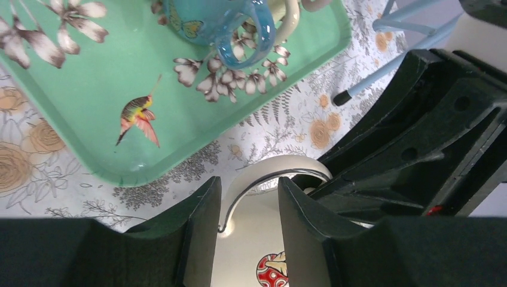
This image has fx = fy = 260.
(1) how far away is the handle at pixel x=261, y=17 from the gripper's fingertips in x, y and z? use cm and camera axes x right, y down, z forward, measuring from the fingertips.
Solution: [0.8, -12.9, 7.0]
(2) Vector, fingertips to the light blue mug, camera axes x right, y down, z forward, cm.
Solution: [-4.5, -14.0, 9.6]
